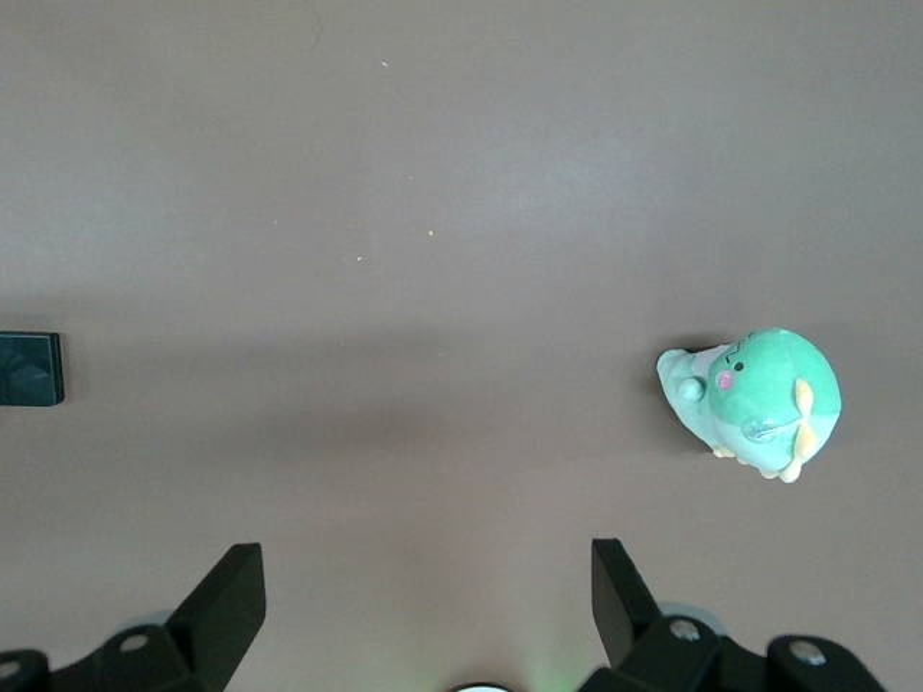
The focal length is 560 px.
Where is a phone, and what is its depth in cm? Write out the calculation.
Position in the image: (29, 369)
Edges: (31, 332), (31, 405)
Apparent size = 405 - 332 = 73 px
Real size ≈ 8.6 cm
Depth = focal length × real size / apparent size = 560 × 8.6 / 73 = 66.0 cm
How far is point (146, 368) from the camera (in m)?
0.64
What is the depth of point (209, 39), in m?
0.57
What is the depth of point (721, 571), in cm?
67.4
